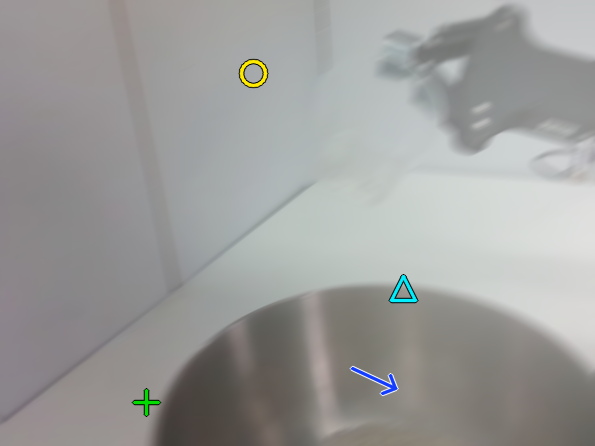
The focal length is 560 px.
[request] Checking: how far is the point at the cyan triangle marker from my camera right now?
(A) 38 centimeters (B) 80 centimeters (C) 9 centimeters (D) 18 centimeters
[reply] (A) 38 centimeters
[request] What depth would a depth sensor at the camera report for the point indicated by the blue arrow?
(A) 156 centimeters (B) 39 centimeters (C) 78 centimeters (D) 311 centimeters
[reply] (B) 39 centimeters
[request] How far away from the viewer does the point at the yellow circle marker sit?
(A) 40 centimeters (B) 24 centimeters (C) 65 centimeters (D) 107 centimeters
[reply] (C) 65 centimeters
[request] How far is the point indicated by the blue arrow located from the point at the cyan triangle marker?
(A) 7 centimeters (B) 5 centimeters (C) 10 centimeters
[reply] (A) 7 centimeters
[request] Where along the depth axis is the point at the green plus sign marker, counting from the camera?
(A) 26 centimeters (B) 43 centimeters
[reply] (B) 43 centimeters
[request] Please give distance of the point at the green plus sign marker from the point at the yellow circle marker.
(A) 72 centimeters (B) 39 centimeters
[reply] (B) 39 centimeters
